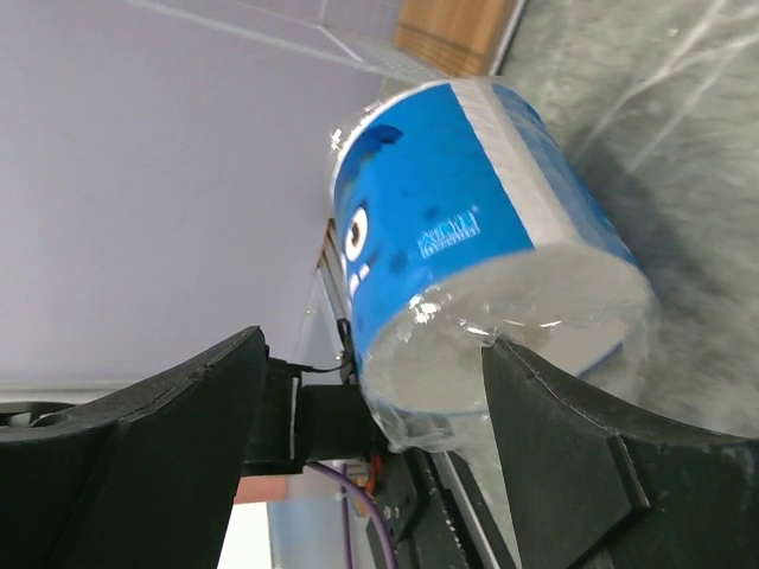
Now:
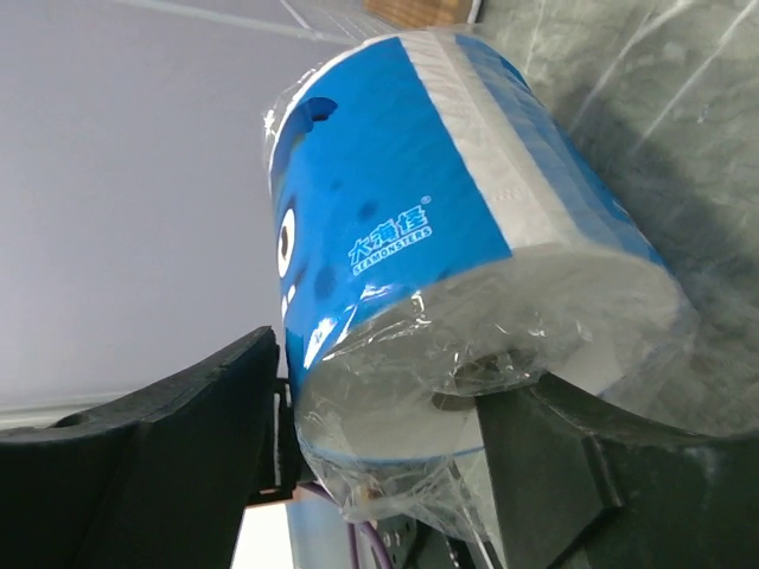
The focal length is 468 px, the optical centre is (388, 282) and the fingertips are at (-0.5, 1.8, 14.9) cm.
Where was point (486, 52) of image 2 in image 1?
[516, 99]
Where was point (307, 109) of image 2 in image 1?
[375, 134]
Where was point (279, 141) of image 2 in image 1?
[347, 156]
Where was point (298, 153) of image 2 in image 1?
[368, 167]
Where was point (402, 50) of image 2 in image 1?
[453, 94]
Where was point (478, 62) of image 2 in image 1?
[510, 108]
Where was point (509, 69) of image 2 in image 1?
[532, 113]
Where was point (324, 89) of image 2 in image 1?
[390, 119]
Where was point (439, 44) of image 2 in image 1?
[480, 91]
